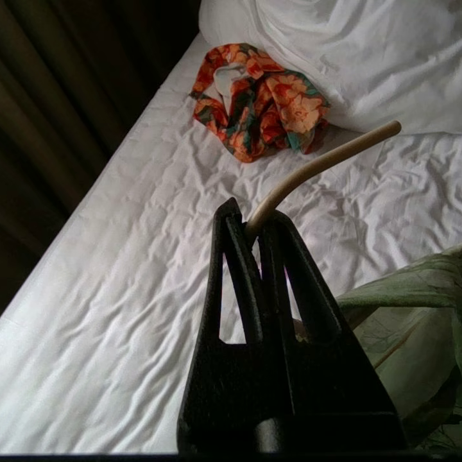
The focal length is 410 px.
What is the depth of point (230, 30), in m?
1.110
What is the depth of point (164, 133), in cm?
111.2
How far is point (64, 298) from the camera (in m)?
0.873
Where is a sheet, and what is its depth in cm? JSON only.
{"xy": [70, 387], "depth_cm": 75.1}
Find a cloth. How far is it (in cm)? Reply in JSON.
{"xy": [261, 108], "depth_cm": 91.9}
